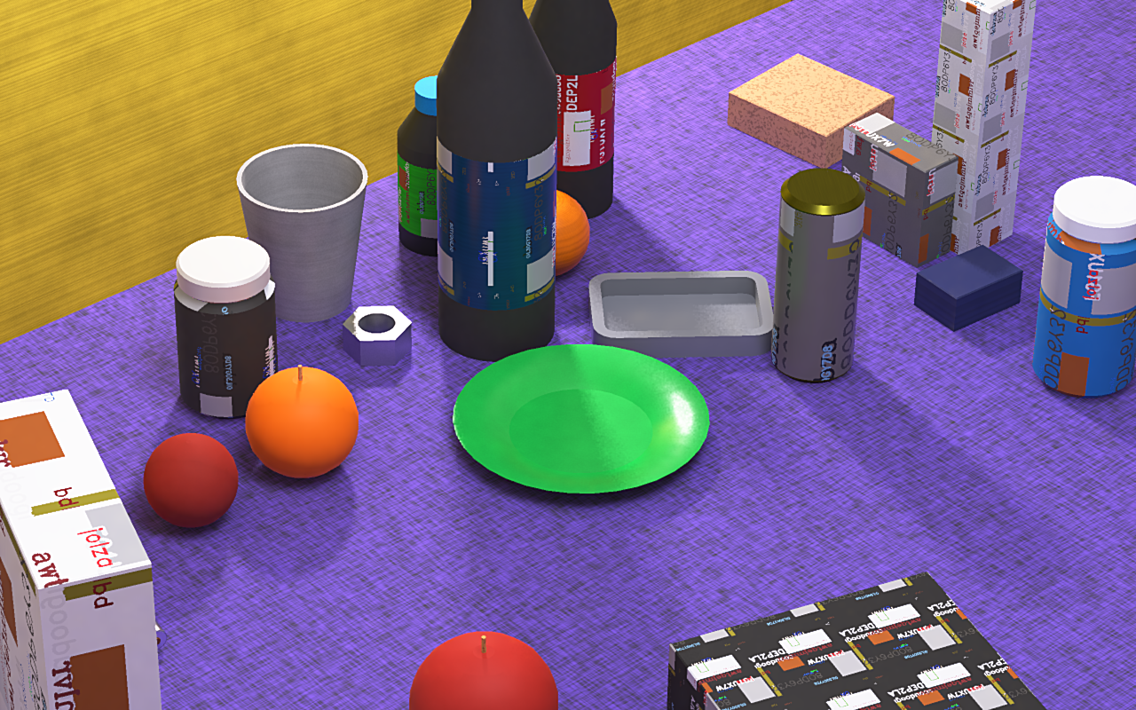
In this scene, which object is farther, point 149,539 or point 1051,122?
point 1051,122

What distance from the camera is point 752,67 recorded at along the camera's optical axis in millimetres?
2523

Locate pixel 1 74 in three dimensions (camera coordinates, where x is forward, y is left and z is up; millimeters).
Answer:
(2487, 413, 205)

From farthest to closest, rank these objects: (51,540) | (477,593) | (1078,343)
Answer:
1. (1078,343)
2. (477,593)
3. (51,540)

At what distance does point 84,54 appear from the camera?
253.3cm

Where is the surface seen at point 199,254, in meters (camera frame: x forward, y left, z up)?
(2.114, 0.228, 0.062)

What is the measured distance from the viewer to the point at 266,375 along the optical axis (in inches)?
84.14

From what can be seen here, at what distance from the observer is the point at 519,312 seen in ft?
7.170

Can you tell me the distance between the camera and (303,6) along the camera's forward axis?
266.3cm

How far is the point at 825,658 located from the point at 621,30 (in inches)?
45.64

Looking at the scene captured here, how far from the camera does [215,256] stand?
211.2cm

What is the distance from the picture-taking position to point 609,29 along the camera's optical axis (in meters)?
2.276

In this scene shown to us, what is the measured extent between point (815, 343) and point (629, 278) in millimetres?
154

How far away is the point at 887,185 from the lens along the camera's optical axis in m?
2.291

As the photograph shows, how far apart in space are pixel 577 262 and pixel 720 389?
154 mm

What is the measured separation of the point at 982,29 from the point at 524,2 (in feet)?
2.276

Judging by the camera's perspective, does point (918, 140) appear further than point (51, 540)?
Yes
